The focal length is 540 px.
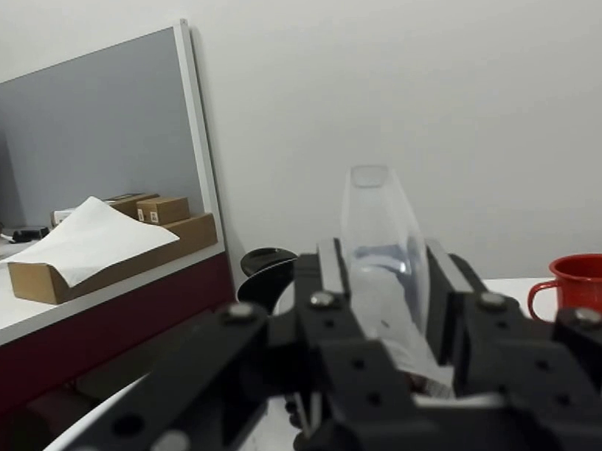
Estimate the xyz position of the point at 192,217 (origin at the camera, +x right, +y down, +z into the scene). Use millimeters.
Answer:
(-267, -21, 1312)

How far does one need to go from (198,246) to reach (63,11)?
0.801 meters

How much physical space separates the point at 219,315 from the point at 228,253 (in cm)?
121.5

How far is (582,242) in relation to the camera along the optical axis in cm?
90.3

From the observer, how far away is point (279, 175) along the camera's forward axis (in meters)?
1.194

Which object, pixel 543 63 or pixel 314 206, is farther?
pixel 314 206

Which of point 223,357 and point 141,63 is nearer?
point 223,357

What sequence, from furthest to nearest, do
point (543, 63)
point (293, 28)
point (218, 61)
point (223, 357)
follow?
point (218, 61) → point (293, 28) → point (543, 63) → point (223, 357)

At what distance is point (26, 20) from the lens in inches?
61.54

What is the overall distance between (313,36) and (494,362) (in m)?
1.038

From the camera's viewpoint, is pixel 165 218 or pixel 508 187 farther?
pixel 165 218

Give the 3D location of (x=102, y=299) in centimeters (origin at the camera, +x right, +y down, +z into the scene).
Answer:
(-38.0, 14.2, 101.9)

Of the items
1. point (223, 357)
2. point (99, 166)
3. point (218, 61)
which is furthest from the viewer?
point (99, 166)

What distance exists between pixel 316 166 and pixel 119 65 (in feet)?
2.051

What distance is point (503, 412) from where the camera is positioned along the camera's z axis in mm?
100

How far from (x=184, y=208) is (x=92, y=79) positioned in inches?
18.28

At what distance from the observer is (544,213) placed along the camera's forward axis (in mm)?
922

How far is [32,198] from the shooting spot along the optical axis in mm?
1735

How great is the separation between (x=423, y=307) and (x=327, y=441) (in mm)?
77

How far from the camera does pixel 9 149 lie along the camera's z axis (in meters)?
1.751

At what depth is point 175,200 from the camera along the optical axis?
4.321 feet

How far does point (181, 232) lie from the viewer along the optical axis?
3.958 ft

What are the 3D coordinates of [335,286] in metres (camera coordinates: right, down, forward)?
(0.008, 0.015, 0.137)
